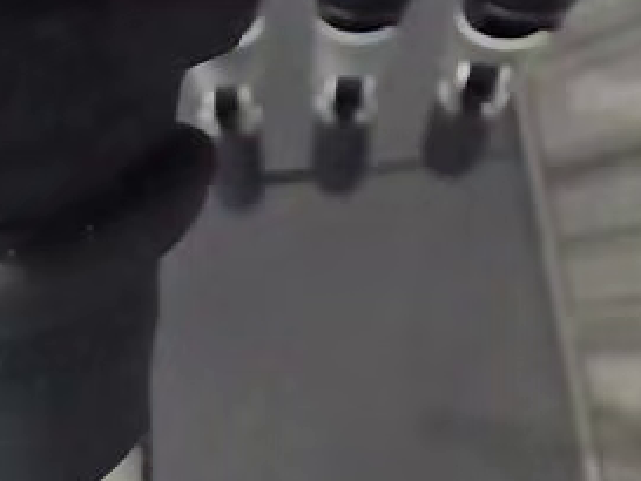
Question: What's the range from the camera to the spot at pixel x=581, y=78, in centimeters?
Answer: about 70.8 centimeters

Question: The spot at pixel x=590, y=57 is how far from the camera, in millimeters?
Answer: about 697 millimeters

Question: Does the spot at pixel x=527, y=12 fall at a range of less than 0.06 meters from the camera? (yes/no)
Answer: no

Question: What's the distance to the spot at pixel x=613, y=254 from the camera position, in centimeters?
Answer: about 71.6 centimeters

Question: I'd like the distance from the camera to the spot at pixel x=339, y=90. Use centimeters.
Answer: about 16.1 centimeters

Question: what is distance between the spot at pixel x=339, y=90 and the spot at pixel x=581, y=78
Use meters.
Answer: about 0.614 meters

